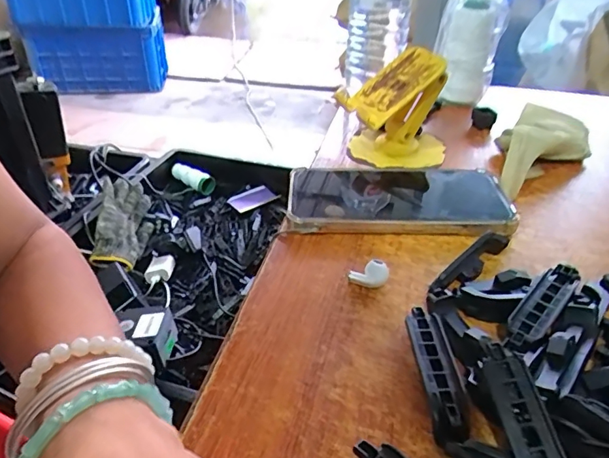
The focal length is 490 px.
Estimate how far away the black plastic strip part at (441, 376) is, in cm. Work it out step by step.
Opposite edges: (421, 307), (455, 442)
Physical size ≈ 7.0 cm
Size in pixels = √((455 - 421)² + (442 - 307)²) = 139 px
Depth = focal length × physical size / size in pixels = 490 × 7.0 / 139 = 24.7 cm
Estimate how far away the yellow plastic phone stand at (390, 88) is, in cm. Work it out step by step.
Opposite edges: (357, 115), (446, 61)
Physical size ≈ 9.6 cm
Size in pixels = √((446 - 357)² + (115 - 61)²) = 104 px
Depth = focal length × physical size / size in pixels = 490 × 9.6 / 104 = 45.2 cm
